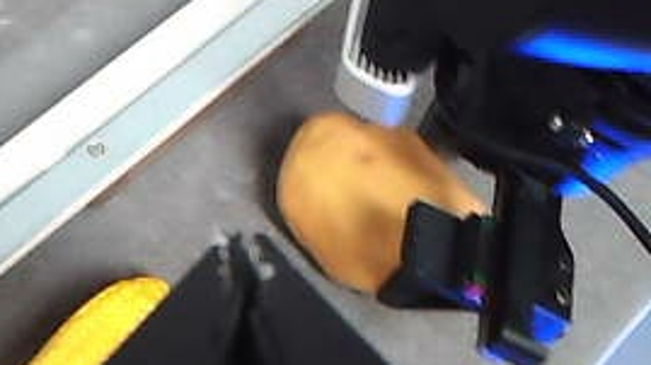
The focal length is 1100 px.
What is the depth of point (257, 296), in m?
0.11
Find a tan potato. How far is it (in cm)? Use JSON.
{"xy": [352, 175], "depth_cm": 45.2}
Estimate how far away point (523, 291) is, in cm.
36.2
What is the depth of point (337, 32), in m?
0.53
